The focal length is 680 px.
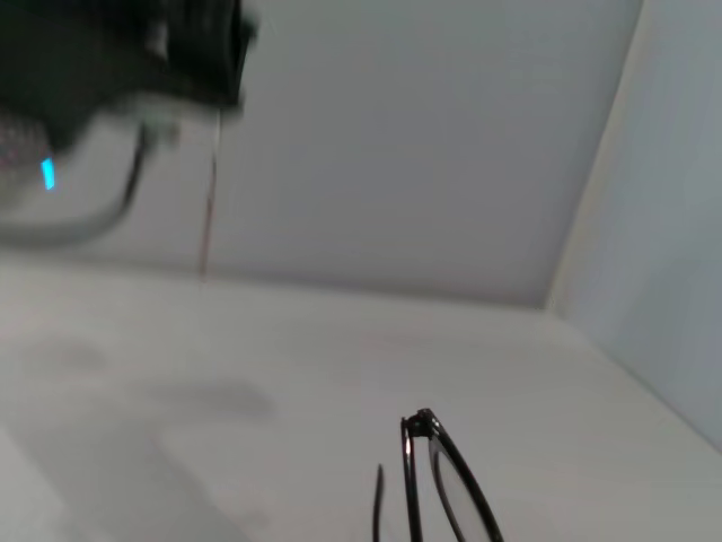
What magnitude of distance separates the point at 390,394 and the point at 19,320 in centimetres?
29.0

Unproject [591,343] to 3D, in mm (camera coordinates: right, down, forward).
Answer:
(230, 73, 709)

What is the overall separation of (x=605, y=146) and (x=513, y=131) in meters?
0.12

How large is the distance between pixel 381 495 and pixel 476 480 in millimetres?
66

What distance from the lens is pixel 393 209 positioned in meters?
0.69

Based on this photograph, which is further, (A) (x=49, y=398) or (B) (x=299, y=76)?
(B) (x=299, y=76)

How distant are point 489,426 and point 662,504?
0.411 ft

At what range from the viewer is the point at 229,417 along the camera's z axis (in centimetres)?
45.8

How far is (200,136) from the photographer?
634 mm

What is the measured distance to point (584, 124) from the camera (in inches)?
28.24

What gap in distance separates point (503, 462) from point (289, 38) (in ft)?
1.31

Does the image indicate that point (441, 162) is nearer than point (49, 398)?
No

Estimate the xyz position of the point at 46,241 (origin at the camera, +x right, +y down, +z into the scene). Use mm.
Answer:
(-305, -30, 653)

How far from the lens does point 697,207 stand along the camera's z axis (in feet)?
1.96

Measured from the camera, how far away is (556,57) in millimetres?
680

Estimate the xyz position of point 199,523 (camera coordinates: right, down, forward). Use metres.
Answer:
(-0.090, 0.133, 0.365)

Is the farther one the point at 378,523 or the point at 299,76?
the point at 299,76

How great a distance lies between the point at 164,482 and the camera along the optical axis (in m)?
0.39

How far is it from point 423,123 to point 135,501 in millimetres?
439

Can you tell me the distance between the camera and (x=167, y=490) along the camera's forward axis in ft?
1.25

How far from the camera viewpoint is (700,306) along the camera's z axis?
22.78 inches
